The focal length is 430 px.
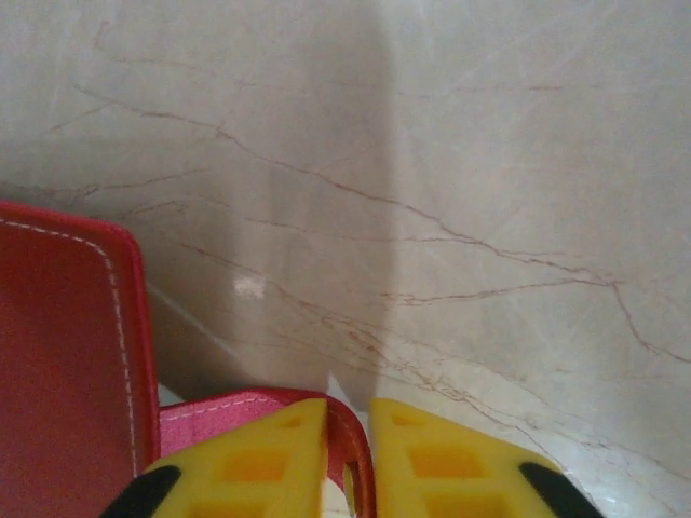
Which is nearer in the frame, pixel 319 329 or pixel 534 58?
pixel 534 58

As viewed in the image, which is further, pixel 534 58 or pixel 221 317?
pixel 221 317

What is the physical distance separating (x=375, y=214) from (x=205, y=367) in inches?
2.03

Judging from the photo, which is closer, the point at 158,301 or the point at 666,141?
the point at 666,141

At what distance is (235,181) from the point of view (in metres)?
0.079

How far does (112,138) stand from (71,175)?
12 millimetres

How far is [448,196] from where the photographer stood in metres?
0.076

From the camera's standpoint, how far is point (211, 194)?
8.0cm

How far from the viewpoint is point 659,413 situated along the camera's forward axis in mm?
87

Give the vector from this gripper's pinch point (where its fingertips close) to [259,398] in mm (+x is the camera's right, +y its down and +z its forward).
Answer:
(-19, -5, 0)

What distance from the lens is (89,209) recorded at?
8.4 centimetres

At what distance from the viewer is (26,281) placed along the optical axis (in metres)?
0.087

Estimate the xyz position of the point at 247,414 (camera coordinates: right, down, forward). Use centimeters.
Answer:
(-2.1, 3.4, 9.4)

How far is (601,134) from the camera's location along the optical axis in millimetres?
70

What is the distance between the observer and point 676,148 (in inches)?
2.73

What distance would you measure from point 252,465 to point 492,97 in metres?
0.073

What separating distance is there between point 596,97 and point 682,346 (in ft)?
0.170

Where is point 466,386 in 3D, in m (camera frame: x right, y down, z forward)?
(0.027, 0.027, 0.090)

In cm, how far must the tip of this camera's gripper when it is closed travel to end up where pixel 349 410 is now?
0.2

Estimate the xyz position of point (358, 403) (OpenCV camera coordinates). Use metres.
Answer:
(0.004, 0.032, 0.094)

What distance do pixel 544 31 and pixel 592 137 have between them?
0.019 m

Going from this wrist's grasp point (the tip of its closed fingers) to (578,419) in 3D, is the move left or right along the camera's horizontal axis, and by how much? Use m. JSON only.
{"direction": "right", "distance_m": 0.049}

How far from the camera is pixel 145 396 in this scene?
0.094m

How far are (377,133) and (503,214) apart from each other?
2.7 centimetres
